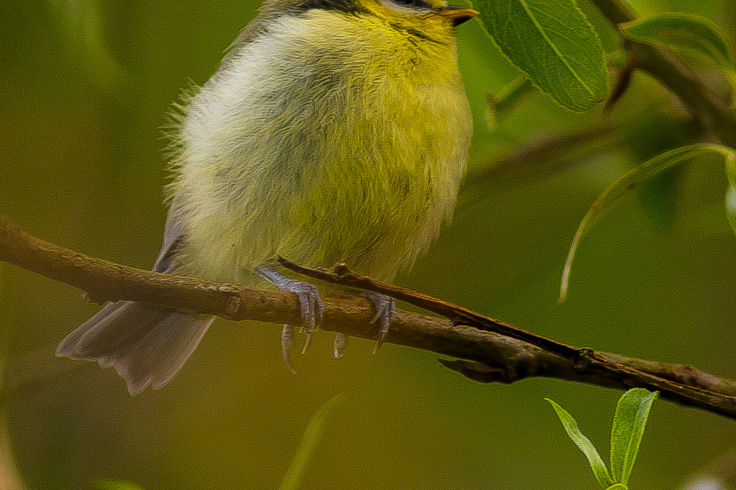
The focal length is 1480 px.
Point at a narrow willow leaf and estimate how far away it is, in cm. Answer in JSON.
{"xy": [626, 188], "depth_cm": 26.9}
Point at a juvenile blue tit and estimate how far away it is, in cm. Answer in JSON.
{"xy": [305, 155], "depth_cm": 30.6}
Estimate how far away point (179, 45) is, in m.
0.436
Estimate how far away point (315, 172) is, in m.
0.306
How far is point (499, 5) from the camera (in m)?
0.247
